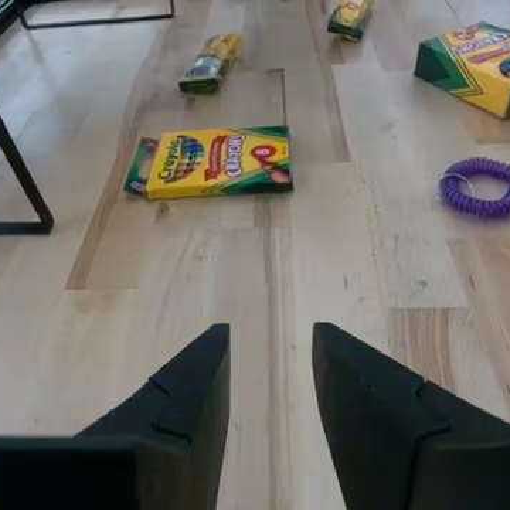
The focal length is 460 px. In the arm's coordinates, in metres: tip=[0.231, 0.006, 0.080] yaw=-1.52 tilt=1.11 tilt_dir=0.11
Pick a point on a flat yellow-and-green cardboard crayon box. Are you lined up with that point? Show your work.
Flat yellow-and-green cardboard crayon box: pixel (213, 160)
Spot straight below the gripper: (287, 480)
Gap right in the picture ~ -0.035 m
Gap up in the picture ~ 0.210 m
Picture right, in the arm's axes = (cos(yaw), sin(yaw)) = (cos(-1.52), sin(-1.52)) = (0.051, -0.999)
Picture up, in the arm's axes = (-sin(yaw), cos(yaw)) = (0.999, 0.051)
Move = gap right * picture right + gap up * picture up = -0.035 * (0.051, -0.999) + 0.210 * (0.999, 0.051) = (0.208, 0.046) m
New position = tip + move = (0.231, 0.006) + (0.208, 0.046) = (0.439, 0.052) m
Distance to move = sqrt(0.208**2 + 0.046**2) = 0.213 m
Lined up (within 0.02 m)? 0.213 >= 0.02, so no
